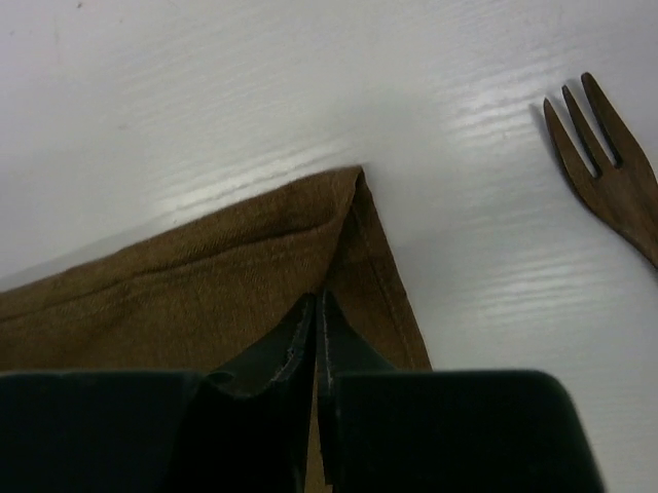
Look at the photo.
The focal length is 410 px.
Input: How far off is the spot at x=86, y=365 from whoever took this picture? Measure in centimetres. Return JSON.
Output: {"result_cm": 19.7}
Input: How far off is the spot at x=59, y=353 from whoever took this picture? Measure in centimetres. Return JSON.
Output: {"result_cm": 19.7}
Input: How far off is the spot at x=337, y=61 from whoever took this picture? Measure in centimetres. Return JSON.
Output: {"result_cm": 15.2}
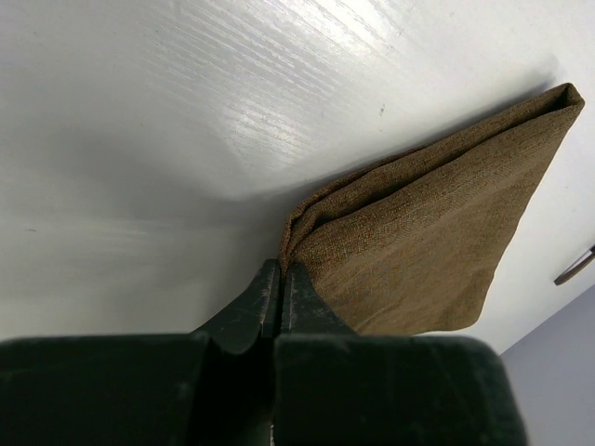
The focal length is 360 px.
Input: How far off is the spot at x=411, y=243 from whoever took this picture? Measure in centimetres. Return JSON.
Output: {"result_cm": 19.1}
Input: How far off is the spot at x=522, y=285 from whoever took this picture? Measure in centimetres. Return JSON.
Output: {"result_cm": 43.6}
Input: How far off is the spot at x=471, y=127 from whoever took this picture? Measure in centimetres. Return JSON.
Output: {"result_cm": 17.1}
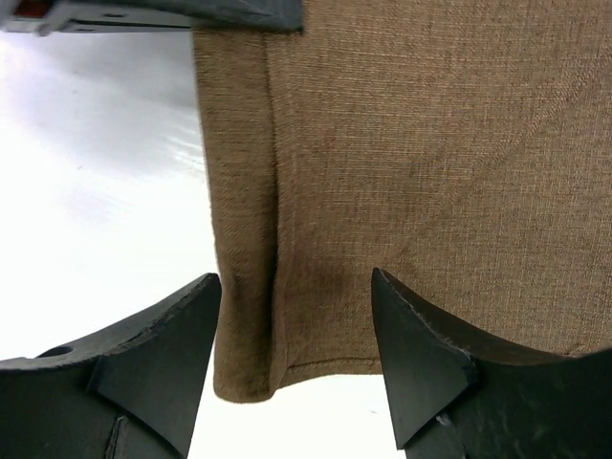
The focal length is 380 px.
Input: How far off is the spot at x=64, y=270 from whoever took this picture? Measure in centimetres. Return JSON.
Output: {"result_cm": 19.3}
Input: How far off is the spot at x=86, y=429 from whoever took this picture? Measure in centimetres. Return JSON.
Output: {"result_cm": 6.3}
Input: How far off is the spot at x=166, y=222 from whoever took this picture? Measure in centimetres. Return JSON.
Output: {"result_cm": 18.7}
